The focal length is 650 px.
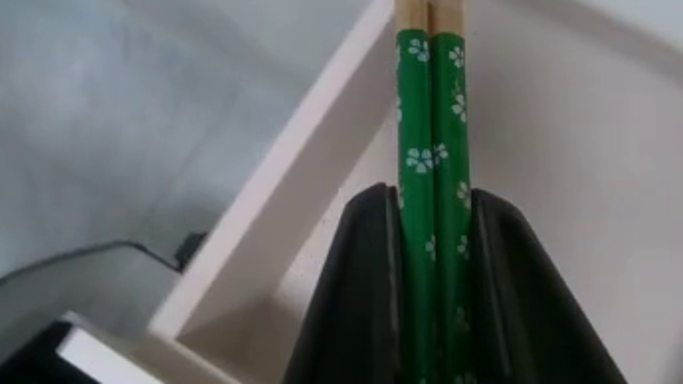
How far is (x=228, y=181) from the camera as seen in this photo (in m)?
0.96

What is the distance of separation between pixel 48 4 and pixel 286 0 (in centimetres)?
65.9

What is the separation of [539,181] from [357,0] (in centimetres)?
22.1

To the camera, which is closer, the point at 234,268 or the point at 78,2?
the point at 234,268

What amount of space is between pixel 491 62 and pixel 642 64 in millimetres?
133

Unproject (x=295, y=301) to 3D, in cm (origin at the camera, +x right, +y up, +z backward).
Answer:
(-3.6, -9.1, -53.0)

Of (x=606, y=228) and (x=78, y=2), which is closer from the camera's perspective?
(x=606, y=228)

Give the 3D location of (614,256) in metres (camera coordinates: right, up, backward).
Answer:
(0.235, -0.055, -0.539)

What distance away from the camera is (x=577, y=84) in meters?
0.57

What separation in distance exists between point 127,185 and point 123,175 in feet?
0.06

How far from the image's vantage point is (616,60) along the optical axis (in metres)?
0.57

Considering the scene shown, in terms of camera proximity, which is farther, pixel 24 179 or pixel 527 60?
pixel 24 179

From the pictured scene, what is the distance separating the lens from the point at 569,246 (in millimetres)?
548

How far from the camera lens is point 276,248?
49.5cm

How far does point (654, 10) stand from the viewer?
13.76 inches

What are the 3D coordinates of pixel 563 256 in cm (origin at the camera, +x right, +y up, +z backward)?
(19.1, -5.6, -54.4)

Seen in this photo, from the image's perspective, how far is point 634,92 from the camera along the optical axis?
0.56m

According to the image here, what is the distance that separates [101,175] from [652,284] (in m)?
0.78

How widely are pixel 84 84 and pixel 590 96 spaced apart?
0.79 metres

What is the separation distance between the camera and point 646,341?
1.698 feet

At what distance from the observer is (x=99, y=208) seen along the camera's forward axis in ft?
3.20
